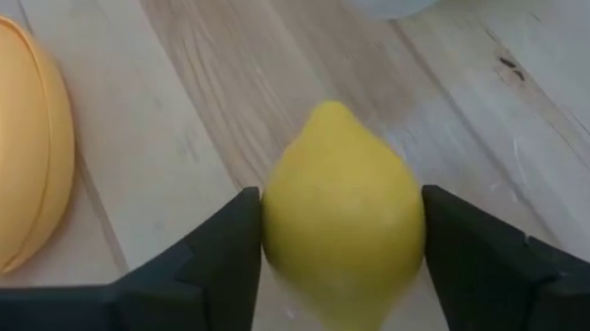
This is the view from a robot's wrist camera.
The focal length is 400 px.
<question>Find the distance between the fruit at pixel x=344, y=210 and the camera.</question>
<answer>8.7 centimetres</answer>
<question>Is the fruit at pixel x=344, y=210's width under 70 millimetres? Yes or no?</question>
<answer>Yes</answer>
